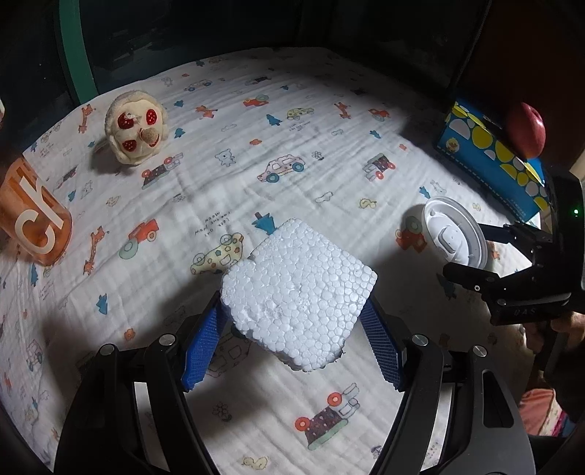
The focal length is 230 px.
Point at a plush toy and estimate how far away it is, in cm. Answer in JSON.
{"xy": [135, 126], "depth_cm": 16.8}
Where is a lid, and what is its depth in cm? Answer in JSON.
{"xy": [453, 234], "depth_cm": 20.7}
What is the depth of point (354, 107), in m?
0.31
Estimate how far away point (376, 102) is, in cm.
34.1
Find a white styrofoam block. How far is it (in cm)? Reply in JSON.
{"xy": [298, 292], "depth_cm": 9.9}
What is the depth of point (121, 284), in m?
0.15
